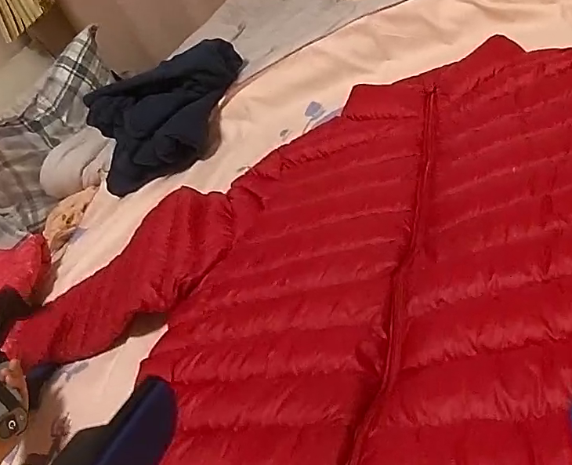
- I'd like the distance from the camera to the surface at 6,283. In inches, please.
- 28.2in or so.
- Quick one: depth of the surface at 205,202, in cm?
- The camera is 49.5cm from the surface at 205,202.
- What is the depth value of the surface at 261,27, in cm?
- The surface at 261,27 sits about 110.5cm away.
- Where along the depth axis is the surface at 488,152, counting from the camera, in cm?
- Maybe 31.2cm.
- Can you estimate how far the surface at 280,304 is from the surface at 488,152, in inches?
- ~7.0in
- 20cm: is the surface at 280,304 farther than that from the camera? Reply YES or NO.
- YES
